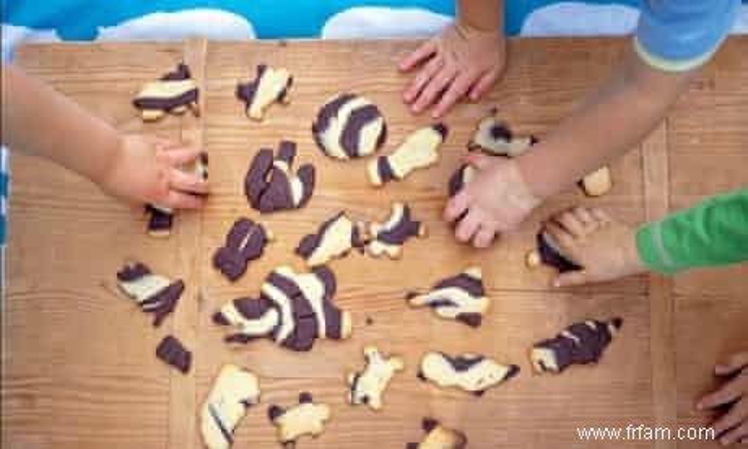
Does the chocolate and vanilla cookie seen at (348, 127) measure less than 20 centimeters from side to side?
Yes

